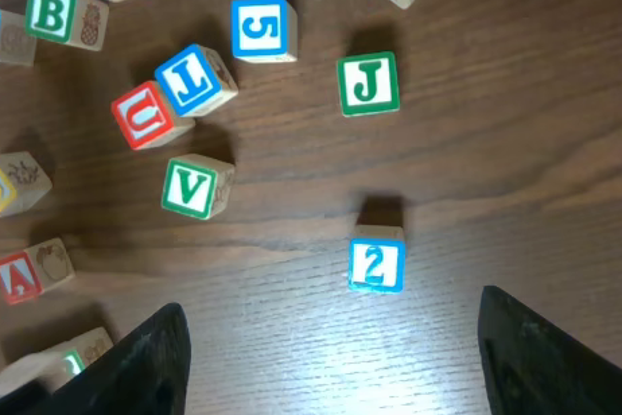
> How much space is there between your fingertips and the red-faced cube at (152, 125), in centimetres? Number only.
18.9
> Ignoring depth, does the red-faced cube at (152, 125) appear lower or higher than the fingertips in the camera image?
higher
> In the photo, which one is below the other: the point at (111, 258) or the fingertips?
the fingertips
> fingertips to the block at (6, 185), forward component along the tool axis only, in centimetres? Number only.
16.5
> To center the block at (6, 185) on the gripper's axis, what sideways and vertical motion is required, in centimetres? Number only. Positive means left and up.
[19.4, -4.7]
